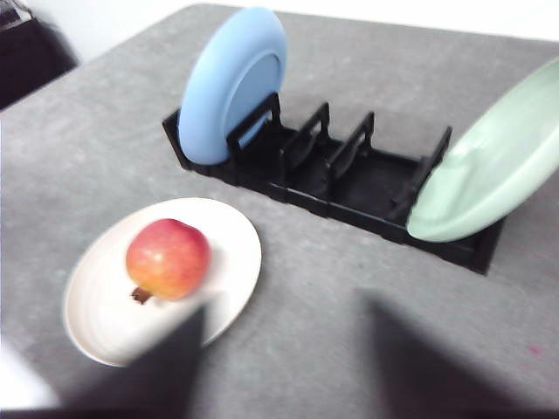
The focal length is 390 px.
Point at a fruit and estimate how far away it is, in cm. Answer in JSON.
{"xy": [168, 255], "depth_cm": 36.7}
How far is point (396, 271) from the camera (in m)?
0.394
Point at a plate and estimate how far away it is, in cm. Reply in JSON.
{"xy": [109, 326], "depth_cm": 38.8}
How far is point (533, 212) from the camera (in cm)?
41.7
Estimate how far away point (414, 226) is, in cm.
38.2
